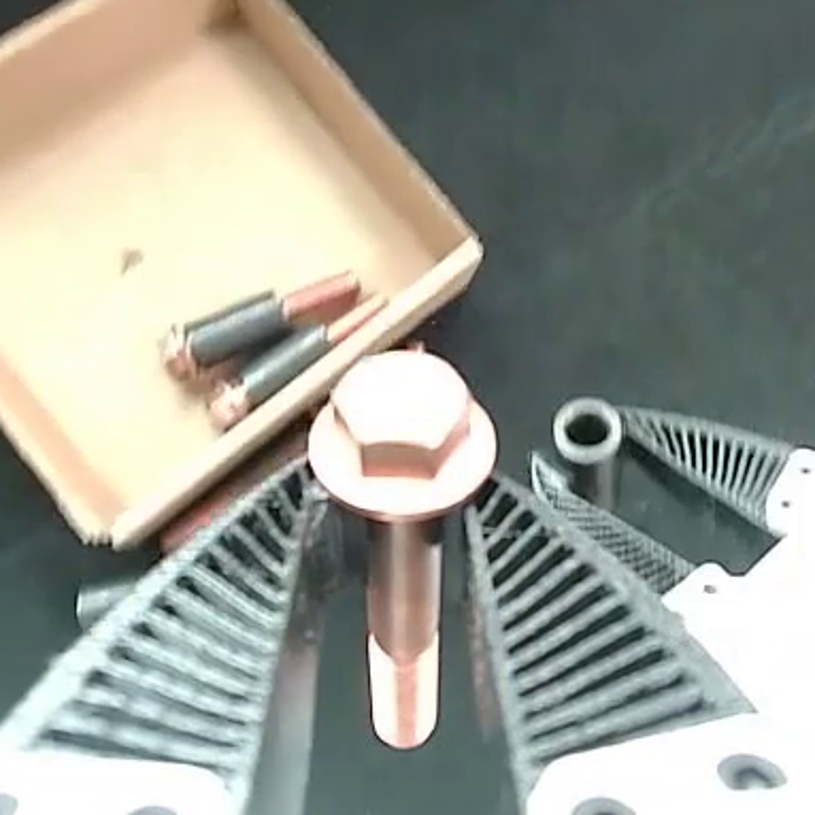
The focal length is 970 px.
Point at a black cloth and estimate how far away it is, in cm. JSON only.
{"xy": [801, 132], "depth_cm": 42.7}
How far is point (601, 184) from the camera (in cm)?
40.1
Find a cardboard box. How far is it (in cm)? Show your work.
Location: (156, 154)
Opposite edges: (8, 35), (298, 411)
Size in pixels = √((298 - 8)² + (411 - 35)²) = 475 px
Physical size ≈ 16.3 cm
Depth = focal length × physical size / size in pixels = 970 × 16.3 / 475 = 33.3 cm
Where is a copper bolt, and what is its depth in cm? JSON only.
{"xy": [403, 439], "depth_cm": 10.9}
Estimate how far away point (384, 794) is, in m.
0.320
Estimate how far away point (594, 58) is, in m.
0.418
